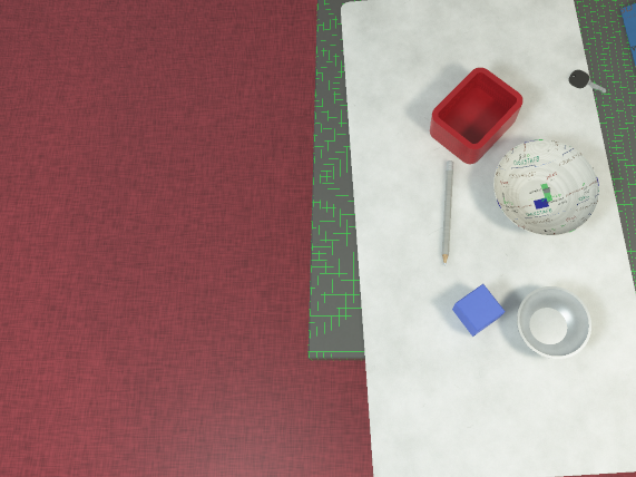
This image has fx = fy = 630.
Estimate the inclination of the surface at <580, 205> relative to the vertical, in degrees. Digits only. 44
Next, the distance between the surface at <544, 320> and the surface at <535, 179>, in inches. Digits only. 7
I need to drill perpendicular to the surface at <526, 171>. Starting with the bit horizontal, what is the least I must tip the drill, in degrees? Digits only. 49
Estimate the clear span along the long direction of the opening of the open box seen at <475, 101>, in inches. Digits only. 4
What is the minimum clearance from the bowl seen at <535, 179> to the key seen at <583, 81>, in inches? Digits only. 5
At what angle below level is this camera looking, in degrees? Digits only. 72
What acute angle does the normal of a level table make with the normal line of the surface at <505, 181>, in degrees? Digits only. 46
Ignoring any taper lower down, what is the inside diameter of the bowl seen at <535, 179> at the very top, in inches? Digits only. 5
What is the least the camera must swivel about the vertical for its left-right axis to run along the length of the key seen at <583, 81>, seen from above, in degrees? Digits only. 34
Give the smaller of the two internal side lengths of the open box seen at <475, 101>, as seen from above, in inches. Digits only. 3
